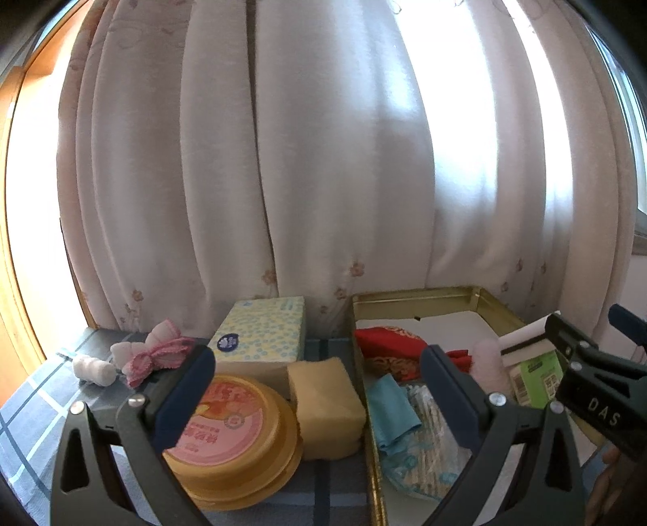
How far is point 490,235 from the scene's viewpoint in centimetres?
26.1

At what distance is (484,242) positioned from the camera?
26.8 centimetres

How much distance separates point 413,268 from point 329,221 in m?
0.119

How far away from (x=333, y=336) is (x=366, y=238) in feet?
0.449

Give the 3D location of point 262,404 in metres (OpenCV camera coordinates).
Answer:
(-0.038, 0.086, 0.150)

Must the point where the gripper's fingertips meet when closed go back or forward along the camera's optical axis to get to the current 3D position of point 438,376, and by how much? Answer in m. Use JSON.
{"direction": "back", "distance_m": 0.045}

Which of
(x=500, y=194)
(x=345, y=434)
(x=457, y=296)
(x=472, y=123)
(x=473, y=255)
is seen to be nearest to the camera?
(x=345, y=434)

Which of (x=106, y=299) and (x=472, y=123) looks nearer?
(x=472, y=123)

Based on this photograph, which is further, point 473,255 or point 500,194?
point 473,255

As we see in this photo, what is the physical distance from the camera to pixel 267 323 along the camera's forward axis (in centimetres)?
24.8

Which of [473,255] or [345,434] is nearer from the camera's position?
[345,434]

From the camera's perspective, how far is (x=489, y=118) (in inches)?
7.88

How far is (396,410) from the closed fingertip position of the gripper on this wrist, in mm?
85

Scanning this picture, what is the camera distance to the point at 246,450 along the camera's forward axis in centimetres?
11.5

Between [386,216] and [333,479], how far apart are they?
0.257 metres

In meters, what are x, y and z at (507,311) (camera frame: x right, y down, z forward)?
(0.234, 0.042, 0.238)

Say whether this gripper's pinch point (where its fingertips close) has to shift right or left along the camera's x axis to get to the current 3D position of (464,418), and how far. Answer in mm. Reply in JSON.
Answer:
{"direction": "right", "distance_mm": 49}

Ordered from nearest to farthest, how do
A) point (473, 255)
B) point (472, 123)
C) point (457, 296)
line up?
point (472, 123) → point (473, 255) → point (457, 296)

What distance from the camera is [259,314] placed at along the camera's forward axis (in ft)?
0.884

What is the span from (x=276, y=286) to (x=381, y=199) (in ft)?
0.537

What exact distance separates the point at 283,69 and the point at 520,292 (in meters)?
0.428

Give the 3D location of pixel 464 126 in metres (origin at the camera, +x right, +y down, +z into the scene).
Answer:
(0.172, -0.177, 0.213)

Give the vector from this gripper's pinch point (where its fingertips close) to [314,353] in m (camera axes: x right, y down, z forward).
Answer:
(-0.003, 0.056, 0.156)

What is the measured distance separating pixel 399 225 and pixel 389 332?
126mm

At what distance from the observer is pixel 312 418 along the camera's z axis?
13.3 cm

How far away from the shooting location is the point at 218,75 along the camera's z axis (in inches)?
7.42

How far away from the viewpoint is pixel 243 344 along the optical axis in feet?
0.711
